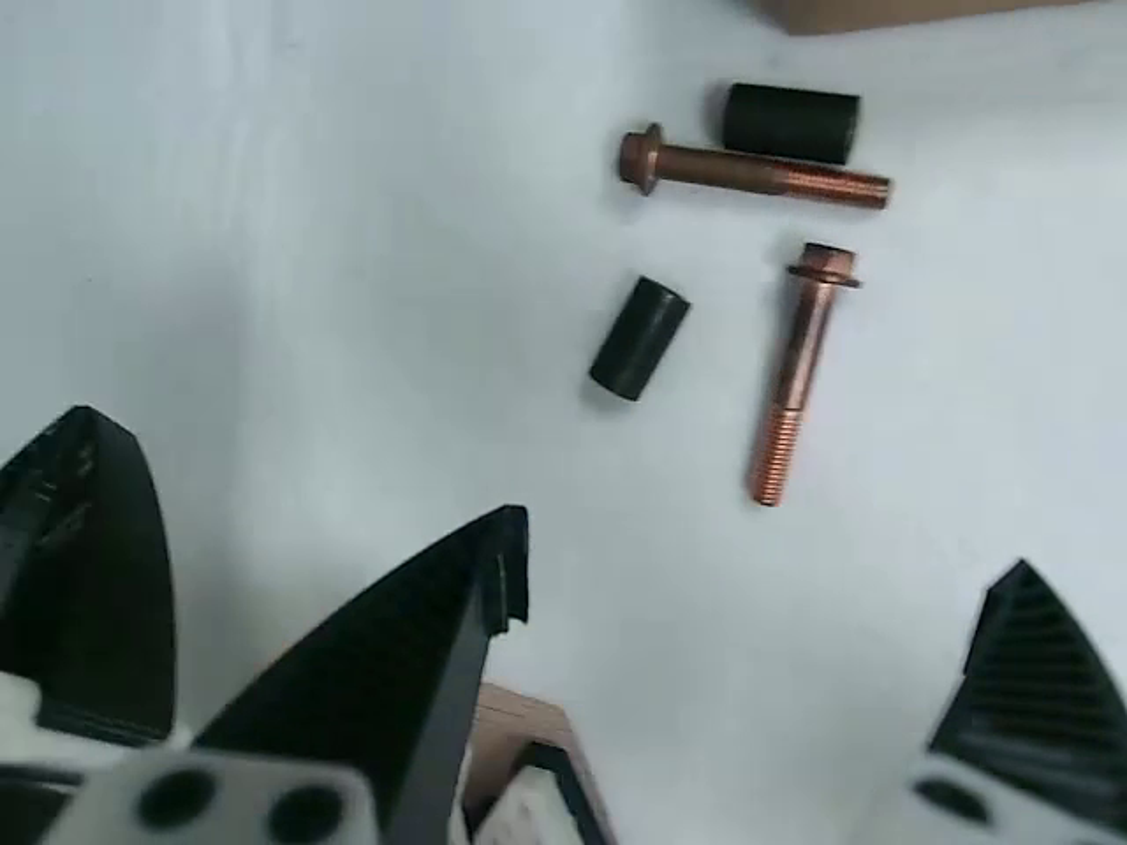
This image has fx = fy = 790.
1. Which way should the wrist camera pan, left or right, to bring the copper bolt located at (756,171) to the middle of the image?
right
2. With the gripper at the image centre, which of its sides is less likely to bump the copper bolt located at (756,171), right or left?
left
